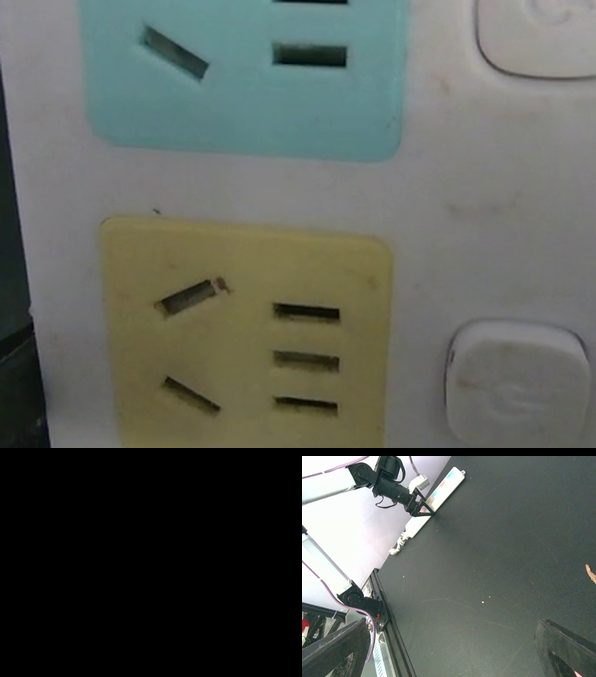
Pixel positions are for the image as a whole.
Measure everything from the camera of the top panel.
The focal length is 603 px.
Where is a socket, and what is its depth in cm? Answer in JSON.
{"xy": [530, 182], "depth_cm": 6.5}
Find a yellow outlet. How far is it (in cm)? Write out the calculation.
Pixel: (245, 355)
Edges: (111, 339), (387, 360)
Span in pixels = sqrt((387 - 111)^2 + (360 - 339)^2) = 277 px
Real span: about 3.5 cm
Depth = focal length * real span / span in pixels = 603 * 3.5 / 277 = 7.6 cm
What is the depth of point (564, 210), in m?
0.065
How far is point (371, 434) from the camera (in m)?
0.074
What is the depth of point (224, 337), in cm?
7.4
